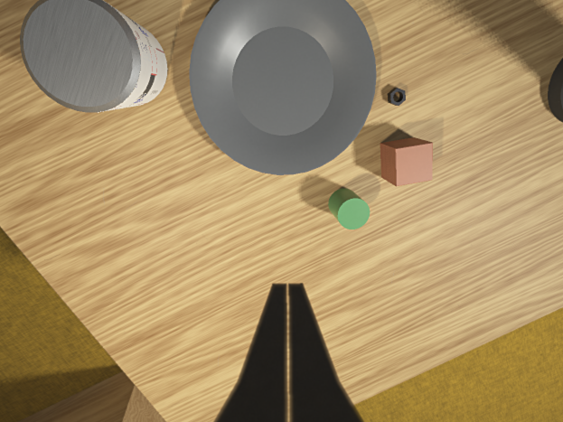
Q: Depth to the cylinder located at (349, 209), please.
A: 36.5cm
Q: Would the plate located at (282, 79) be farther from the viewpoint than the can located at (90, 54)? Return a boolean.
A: true
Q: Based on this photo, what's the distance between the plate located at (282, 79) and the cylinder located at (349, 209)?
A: 14.8cm
